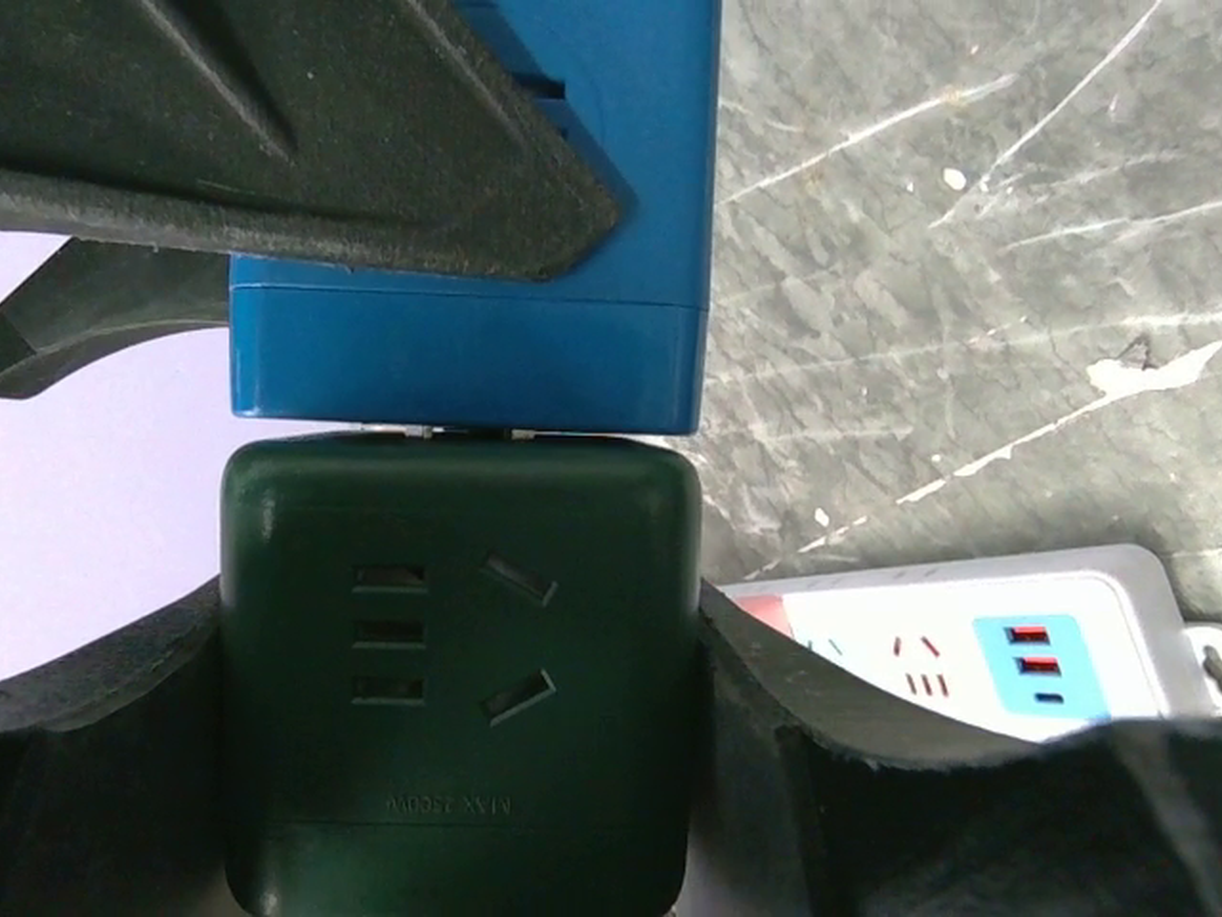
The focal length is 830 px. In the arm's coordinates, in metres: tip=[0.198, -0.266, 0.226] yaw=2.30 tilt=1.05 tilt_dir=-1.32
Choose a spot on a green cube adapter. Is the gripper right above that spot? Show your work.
Green cube adapter: at (463, 583)
Spot straight below the gripper: (1075, 356)
Offset right in the picture: about 0.041 m (as if seen from straight overhead; perspective puts the point's pixel left of the landing spot)
Offset up in the picture: about 0.029 m (as if seen from straight overhead; perspective puts the point's pixel below the landing spot)
Picture right, in the arm's axes = (cos(yaw), sin(yaw)) = (cos(2.30), sin(2.30)) = (-0.666, 0.746)
Picture up, in the arm's axes = (-sin(yaw), cos(yaw)) = (-0.746, -0.666)
Move = offset right * picture right + offset up * picture up = 0.041 * (-0.666, 0.746) + 0.029 * (-0.746, -0.666) = (-0.049, 0.011) m
New position = tip + move = (0.198, -0.266) + (-0.049, 0.011) = (0.149, -0.255) m
Distance to move = sqrt((-0.049)^2 + 0.011^2) = 0.050 m
Lined up (within 0.02 m)? 0.050 >= 0.02, so no
